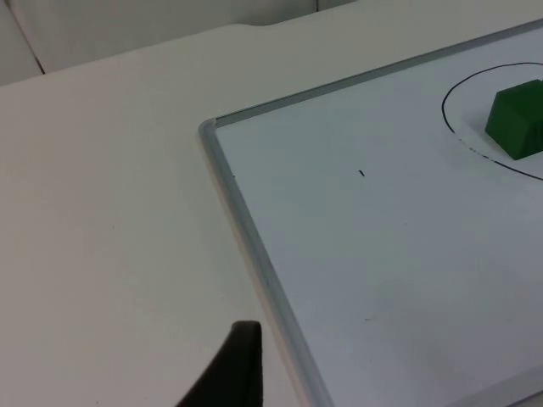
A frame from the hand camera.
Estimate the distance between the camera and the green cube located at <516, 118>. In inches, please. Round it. 19
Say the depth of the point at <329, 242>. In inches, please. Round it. 19
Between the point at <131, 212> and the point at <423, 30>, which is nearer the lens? point at <131, 212>
